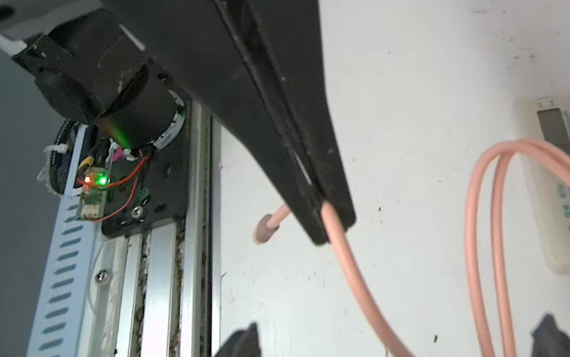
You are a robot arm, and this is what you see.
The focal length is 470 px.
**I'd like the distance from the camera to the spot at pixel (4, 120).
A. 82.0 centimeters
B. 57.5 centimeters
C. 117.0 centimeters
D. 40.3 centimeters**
B.

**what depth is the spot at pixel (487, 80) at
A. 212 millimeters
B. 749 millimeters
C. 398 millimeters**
C.

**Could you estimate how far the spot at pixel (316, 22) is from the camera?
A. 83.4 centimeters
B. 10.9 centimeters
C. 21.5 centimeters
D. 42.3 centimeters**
B.

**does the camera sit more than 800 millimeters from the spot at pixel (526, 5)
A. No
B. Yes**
A.

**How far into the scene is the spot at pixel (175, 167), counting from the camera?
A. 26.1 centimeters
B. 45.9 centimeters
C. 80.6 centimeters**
B.

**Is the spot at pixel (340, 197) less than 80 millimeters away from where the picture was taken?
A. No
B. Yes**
A.

